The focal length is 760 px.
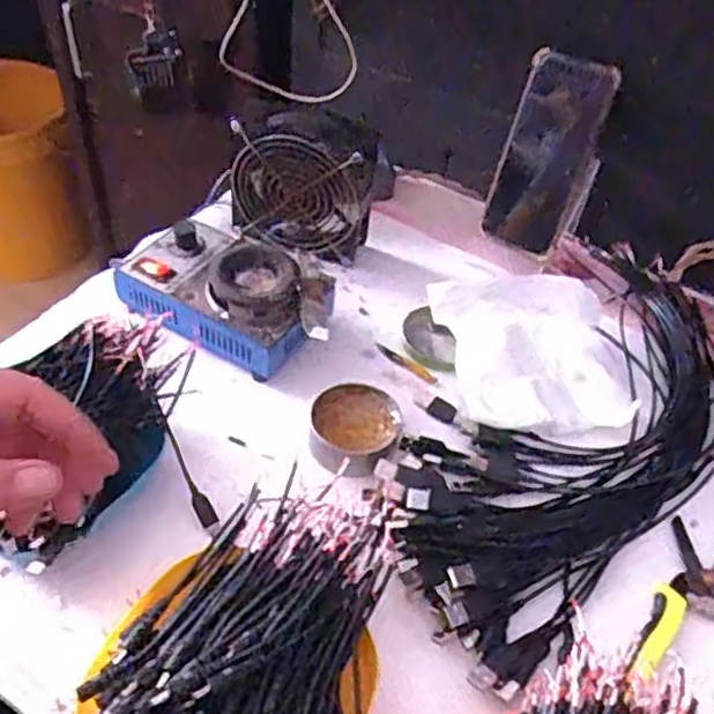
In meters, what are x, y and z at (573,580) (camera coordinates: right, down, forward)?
(0.137, 0.141, 0.483)

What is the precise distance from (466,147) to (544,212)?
0.116m

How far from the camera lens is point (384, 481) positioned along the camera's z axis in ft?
1.644

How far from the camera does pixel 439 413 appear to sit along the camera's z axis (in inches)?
22.45

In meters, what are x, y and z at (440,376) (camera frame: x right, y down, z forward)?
(0.064, 0.015, 0.588)

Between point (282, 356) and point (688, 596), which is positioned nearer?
point (688, 596)

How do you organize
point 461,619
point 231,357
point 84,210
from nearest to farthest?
point 461,619 → point 231,357 → point 84,210

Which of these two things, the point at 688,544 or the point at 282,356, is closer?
the point at 688,544

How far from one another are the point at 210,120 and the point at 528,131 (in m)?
0.492

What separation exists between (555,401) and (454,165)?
0.315m

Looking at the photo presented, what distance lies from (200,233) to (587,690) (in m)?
0.438

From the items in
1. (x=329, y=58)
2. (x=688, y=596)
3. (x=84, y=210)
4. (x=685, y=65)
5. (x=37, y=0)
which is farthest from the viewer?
(x=84, y=210)

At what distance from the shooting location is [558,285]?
0.639 m

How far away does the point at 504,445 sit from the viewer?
0.552 m

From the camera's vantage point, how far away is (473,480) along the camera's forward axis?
531mm

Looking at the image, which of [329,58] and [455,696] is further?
[329,58]

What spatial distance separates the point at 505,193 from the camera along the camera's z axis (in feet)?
2.347

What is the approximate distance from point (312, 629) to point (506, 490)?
0.187 metres

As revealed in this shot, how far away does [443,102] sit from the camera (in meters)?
0.766

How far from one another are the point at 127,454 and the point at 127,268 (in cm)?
17.0

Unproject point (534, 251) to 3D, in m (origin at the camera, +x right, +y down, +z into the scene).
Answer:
(0.168, -0.100, 0.722)

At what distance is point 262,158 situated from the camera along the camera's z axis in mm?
644

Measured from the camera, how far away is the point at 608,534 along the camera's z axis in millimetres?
507
